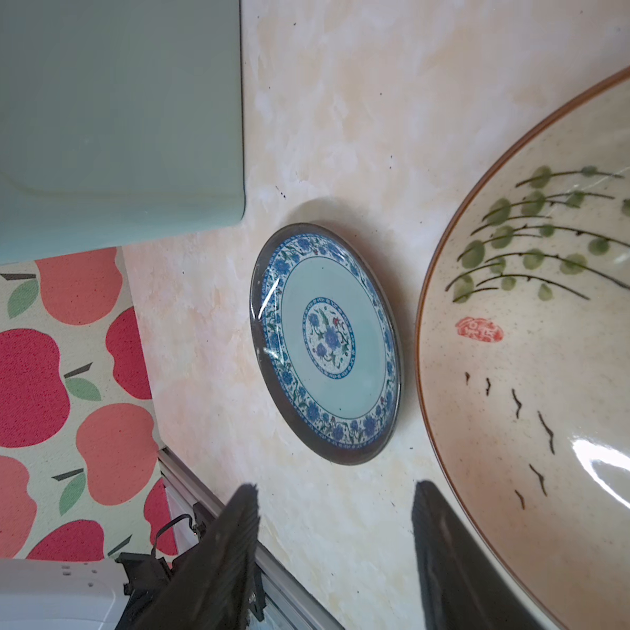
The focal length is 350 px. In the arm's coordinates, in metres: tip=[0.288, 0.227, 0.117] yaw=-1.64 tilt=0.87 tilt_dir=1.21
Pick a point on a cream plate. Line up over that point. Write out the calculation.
Cream plate: pixel (624, 329)
Where the gripper would land: (486, 387)
Offset right in the picture ≈ 0.040 m
Offset up in the picture ≈ 0.033 m
Picture right, in the arm's axes = (cos(yaw), sin(yaw)) = (cos(-1.64), sin(-1.64)) = (-0.069, -0.998)
Picture up, in the arm's axes = (-sin(yaw), cos(yaw)) = (0.998, -0.069)
Move = offset right × picture right + offset up × picture up = 0.040 × (-0.069, -0.998) + 0.033 × (0.998, -0.069) = (0.030, -0.042) m
Goal = tip + move = (0.288, 0.227) + (0.030, -0.042) = (0.318, 0.185) m
Length of the move = √(0.030² + (-0.042)²) = 0.052 m
Lined up to begin with (within 0.02 m)? 0.052 ≥ 0.02, so no
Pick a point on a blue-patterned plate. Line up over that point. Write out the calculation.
Blue-patterned plate: pixel (323, 324)
Where the gripper would land: (486, 387)
Offset right in the picture ≈ -0.117 m
Offset up in the picture ≈ -0.002 m
Picture right, in the arm's axes = (cos(yaw), sin(yaw)) = (cos(-1.64), sin(-1.64)) = (-0.069, -0.998)
Picture up, in the arm's axes = (-sin(yaw), cos(yaw)) = (0.998, -0.069)
Move = offset right × picture right + offset up × picture up = -0.117 × (-0.069, -0.998) + (-0.002) × (0.998, -0.069) = (0.006, 0.117) m
Goal = tip + move = (0.288, 0.227) + (0.006, 0.117) = (0.294, 0.344) m
Length of the move = √(0.006² + 0.117²) = 0.117 m
Lined up to begin with (within 0.02 m)? 0.117 ≥ 0.02, so no
